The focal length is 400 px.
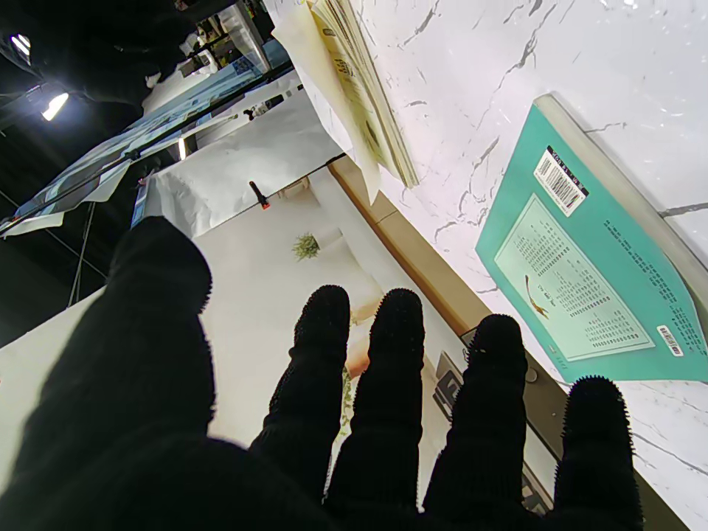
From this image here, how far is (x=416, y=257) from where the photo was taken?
0.803 meters

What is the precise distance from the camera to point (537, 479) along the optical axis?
467 millimetres

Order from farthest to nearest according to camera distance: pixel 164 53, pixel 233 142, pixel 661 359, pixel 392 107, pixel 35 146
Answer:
pixel 35 146 > pixel 233 142 > pixel 392 107 > pixel 164 53 > pixel 661 359

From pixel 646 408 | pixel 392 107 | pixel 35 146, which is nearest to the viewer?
pixel 646 408

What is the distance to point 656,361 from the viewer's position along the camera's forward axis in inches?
7.64

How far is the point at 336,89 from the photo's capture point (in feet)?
1.529

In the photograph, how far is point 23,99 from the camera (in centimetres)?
93.5

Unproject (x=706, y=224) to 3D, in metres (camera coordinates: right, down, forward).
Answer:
(0.128, -0.015, 0.137)

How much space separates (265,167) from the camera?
91.91 inches

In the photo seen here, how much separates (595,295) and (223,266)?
97.8cm

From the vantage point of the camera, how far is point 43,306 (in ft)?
11.127

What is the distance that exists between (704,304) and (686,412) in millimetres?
102

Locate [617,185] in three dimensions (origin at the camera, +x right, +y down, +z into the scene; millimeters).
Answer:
(112, -34, 164)

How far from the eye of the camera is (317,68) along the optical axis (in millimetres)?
459

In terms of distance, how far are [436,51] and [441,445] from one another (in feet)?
1.613

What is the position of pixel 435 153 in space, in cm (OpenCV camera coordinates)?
(7.3, -10.0, 36.0)

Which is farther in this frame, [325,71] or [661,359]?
[325,71]

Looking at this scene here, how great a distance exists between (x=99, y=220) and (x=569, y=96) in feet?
16.287

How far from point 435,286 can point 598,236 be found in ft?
1.813

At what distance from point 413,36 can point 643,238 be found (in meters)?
0.205

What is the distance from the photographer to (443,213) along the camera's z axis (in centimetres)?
43.0

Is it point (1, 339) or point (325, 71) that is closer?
point (325, 71)

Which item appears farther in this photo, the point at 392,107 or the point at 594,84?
the point at 392,107
